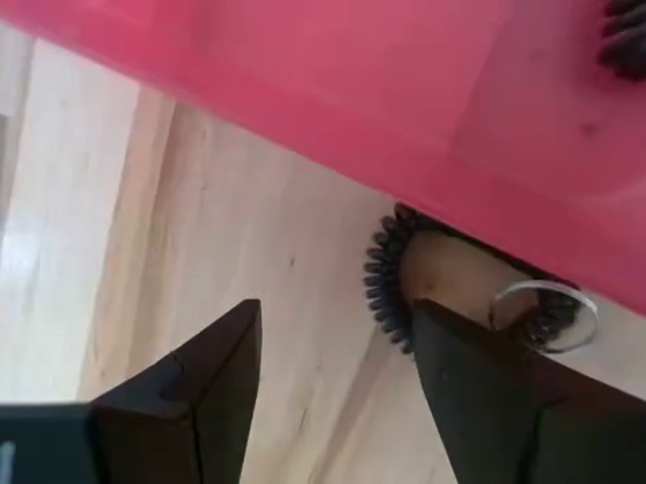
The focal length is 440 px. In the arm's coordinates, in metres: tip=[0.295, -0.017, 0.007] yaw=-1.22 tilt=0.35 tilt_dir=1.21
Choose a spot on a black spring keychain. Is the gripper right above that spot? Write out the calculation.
Black spring keychain: pixel (393, 274)
Where the gripper would land: (348, 309)
Gap right in the image ≈ 0.013 m
Gap up in the image ≈ 0.011 m
Image right, in the arm's axes = (cos(yaw), sin(yaw)) = (cos(-1.22), sin(-1.22)) = (0.344, -0.939)
Image up, in the arm's axes = (-sin(yaw), cos(yaw)) = (0.939, 0.344)
Move = gap right * image right + gap up * image up = 0.013 * (0.344, -0.939) + 0.011 * (0.939, 0.344) = (0.015, -0.008) m
Goal = tip + move = (0.295, -0.017) + (0.015, -0.008) = (0.310, -0.025) m
Length of the move = sqrt(0.015^2 + (-0.008)^2) = 0.017 m
Lined up (within 0.02 m)? 0.017 < 0.02, so yes
